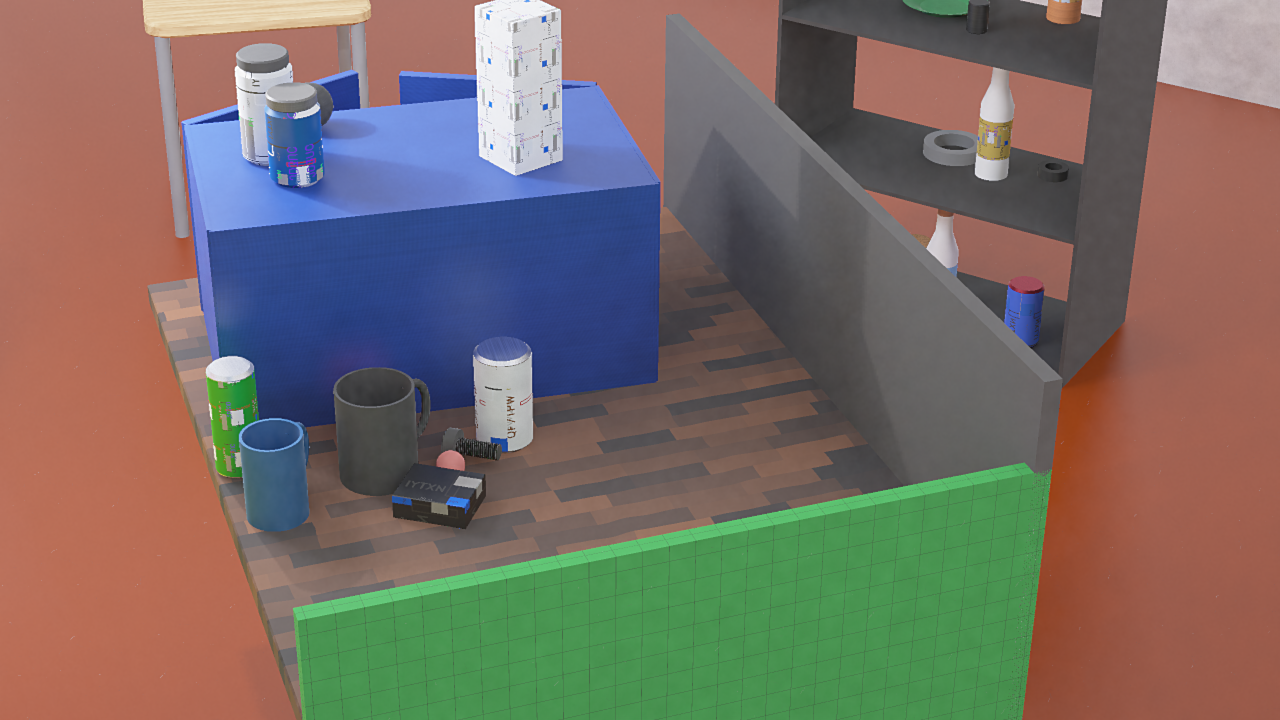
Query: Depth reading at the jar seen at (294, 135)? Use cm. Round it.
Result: 248
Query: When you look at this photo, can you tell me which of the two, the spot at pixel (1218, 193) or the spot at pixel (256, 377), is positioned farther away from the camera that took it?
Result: spot at pixel (1218, 193)
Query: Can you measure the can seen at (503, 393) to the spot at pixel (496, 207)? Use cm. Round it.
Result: 21
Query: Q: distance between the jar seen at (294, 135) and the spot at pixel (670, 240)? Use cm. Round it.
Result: 69
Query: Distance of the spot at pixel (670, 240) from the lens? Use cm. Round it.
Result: 301
